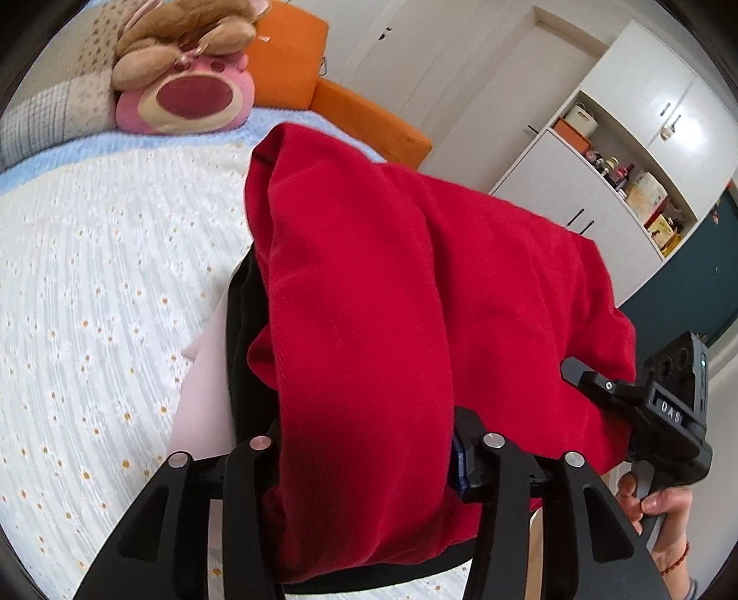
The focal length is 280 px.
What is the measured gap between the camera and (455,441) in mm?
80

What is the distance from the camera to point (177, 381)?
17.6 centimetres

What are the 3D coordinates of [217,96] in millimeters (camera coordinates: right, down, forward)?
(-327, -472, 396)

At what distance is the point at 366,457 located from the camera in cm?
6.5

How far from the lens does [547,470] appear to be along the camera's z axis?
6.7 centimetres

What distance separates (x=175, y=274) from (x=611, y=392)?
0.376 metres

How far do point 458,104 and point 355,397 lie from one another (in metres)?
2.310

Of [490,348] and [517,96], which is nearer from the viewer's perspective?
[490,348]

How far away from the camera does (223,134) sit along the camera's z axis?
0.472m

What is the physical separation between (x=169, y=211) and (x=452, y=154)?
2.182m

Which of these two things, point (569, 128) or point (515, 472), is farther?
point (569, 128)

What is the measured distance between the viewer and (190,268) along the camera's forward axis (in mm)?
233

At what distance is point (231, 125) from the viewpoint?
486 mm

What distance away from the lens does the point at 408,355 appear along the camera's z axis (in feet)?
0.261

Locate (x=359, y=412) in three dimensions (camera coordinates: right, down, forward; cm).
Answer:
(-0.3, 2.3, 6.8)

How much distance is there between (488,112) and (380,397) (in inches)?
91.03

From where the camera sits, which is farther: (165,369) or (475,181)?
(475,181)
